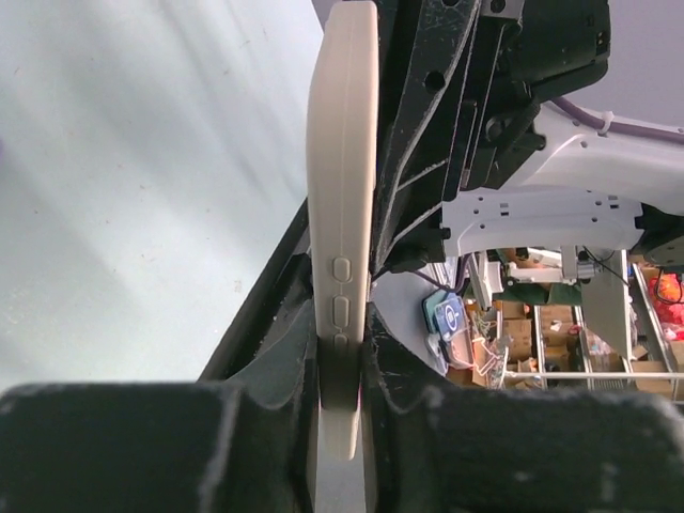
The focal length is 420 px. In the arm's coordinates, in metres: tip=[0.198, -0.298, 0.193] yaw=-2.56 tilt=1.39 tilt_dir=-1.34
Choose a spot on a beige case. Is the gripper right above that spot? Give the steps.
Beige case: pixel (345, 84)
Where the gripper would land: (49, 338)
Gap right in the image ≈ -0.073 m, ignoring height (the point only appears right of the landing spot because of the viewpoint)
Gap up in the image ≈ 0.026 m
Image right, in the arm's axes = (cos(yaw), sin(yaw)) = (cos(-2.56), sin(-2.56)) = (-0.836, -0.549)
Image up, in the arm's axes = (-sin(yaw), cos(yaw)) = (0.549, -0.836)
Move = gap right × image right + gap up × image up = -0.073 × (-0.836, -0.549) + 0.026 × (0.549, -0.836) = (0.075, 0.018) m
New position = tip + move = (0.198, -0.298) + (0.075, 0.018) = (0.273, -0.280) m
Length of the move = √(0.075² + 0.018²) = 0.077 m
Lined up (within 0.02 m)? 0.077 ≥ 0.02, so no
